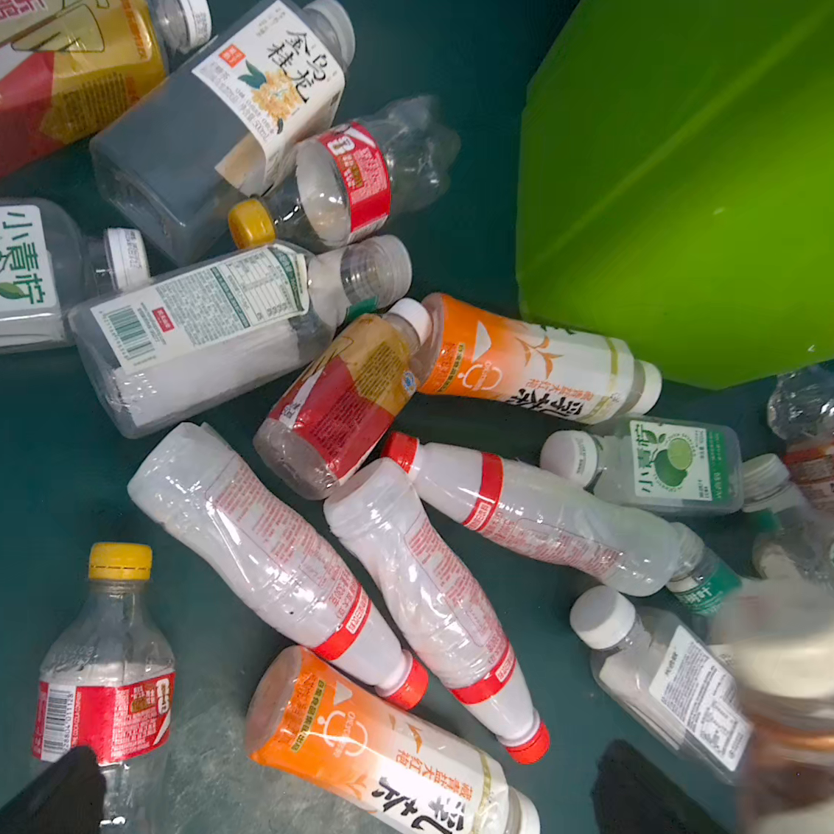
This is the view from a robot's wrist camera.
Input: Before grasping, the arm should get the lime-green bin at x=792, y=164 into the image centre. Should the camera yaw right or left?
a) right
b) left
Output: a) right
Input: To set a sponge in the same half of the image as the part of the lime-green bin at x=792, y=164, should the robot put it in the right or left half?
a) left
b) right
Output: b) right
